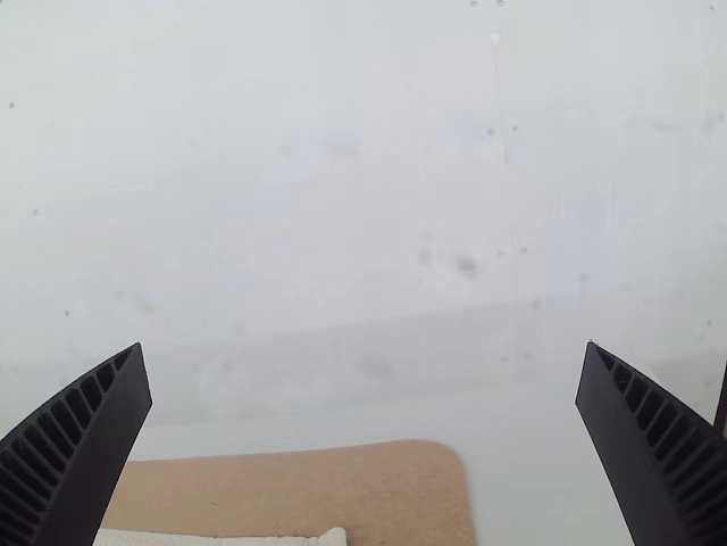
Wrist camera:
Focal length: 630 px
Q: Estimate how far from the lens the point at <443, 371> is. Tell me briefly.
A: Depth: 0.802 m.
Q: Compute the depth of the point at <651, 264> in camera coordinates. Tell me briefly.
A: Roughly 0.743 m from the viewpoint.
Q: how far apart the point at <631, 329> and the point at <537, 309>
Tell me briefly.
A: Straight line: 0.144 m.
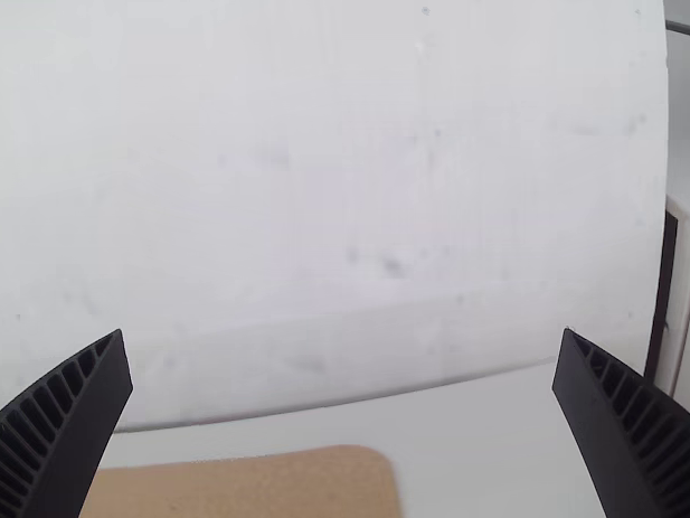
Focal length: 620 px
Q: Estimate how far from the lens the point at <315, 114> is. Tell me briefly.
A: Depth: 0.682 m.
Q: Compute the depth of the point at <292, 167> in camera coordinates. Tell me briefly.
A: Roughly 0.708 m from the viewpoint.
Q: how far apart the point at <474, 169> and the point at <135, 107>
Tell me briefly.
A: Straight line: 0.410 m.
